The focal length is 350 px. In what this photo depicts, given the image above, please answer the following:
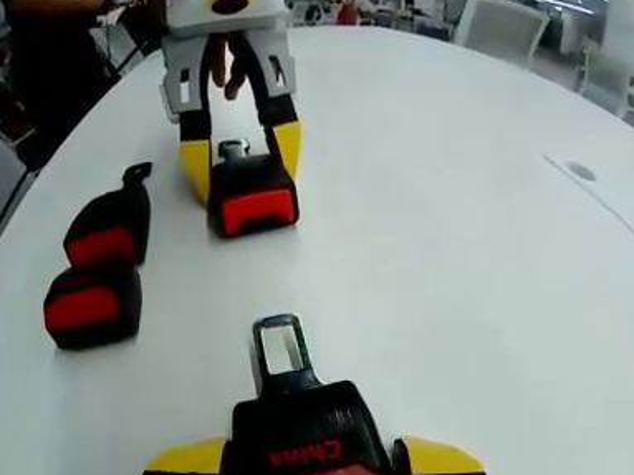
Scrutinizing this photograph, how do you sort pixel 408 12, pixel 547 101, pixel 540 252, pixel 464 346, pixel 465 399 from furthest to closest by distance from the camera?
pixel 408 12 > pixel 547 101 > pixel 540 252 > pixel 464 346 > pixel 465 399

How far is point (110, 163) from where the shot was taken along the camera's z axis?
32.9 centimetres

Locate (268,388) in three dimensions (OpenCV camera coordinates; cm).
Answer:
(-1.8, 5.7, 12.3)

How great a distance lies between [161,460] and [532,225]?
0.264 m

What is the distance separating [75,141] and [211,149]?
1.122ft

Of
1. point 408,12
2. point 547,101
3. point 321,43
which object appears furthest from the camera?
point 408,12

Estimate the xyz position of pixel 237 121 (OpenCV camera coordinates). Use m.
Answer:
(-0.090, -0.137, 0.386)

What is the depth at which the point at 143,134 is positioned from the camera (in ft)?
1.268

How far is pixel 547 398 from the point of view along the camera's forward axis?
0.124 meters

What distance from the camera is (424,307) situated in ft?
0.555

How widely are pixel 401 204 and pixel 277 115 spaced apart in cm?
10.8

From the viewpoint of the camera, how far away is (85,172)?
0.319 m

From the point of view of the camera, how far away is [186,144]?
22.8cm

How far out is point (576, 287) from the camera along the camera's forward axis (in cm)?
17.9

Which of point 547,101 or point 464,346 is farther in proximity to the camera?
point 547,101

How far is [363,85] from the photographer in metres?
0.506

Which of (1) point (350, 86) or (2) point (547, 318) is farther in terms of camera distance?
(1) point (350, 86)

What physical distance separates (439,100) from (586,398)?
44.1 centimetres

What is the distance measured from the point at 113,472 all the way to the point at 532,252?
264 mm

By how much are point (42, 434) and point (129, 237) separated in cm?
12.0

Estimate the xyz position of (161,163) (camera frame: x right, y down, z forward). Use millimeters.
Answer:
(-148, -76, 311)

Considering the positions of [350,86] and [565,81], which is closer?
[350,86]

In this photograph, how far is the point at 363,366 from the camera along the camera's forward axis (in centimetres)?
14.3
